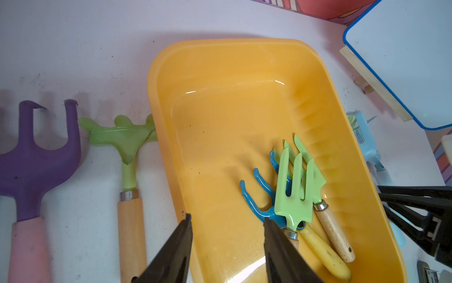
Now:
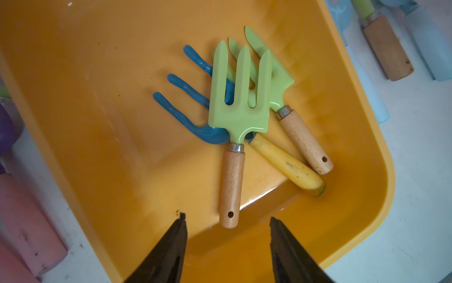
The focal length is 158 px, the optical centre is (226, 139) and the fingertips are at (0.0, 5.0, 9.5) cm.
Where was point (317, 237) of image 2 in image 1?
out of view
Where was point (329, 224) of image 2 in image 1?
out of view
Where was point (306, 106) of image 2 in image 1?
[333, 201]
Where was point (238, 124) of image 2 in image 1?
[294, 214]
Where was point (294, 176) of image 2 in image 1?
[331, 264]
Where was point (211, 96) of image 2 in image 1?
[277, 188]
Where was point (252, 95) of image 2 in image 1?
[302, 190]
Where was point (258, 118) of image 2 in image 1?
[306, 209]
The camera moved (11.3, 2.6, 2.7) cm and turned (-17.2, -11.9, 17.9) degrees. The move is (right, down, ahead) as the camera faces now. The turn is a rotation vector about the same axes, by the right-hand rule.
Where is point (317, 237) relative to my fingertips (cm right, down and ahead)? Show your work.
In image 1: out of view, so can't triangulate
Estimated depth ~ 15.7 cm
Right of the camera ~ 9.0 cm
Down from the camera ~ 9.1 cm
Offset = (right, down, depth) - fingertips = (9.0, 9.1, 15.7) - (0.0, 5.0, 9.5) = (9.0, 4.1, 6.2) cm
Would closing now pinch that exact spot? no
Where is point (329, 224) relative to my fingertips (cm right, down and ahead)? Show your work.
In image 1: out of view, so can't triangulate
Estimated depth ~ 16.2 cm
Right of the camera ~ 10.5 cm
Down from the camera ~ 8.2 cm
Offset = (right, down, depth) - fingertips = (10.5, 8.2, 16.2) - (0.0, 5.0, 9.5) = (10.5, 3.2, 6.7) cm
Would closing now pinch that exact spot? no
